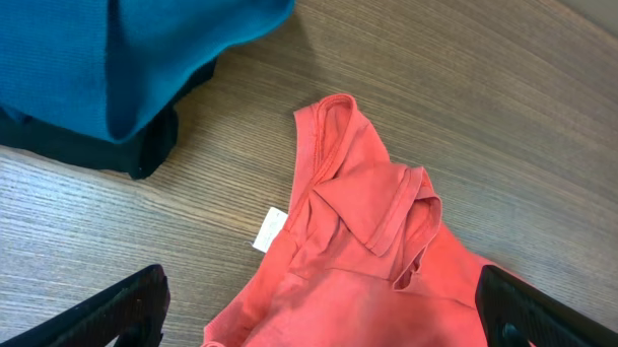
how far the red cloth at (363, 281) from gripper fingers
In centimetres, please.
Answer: Approx. 15.3 cm.
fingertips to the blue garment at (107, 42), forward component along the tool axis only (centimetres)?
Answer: Approx. 8.4 cm.
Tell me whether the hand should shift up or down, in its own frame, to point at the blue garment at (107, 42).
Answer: Up.
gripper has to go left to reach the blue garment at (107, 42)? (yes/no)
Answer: Yes.
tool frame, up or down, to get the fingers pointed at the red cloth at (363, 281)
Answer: Down.
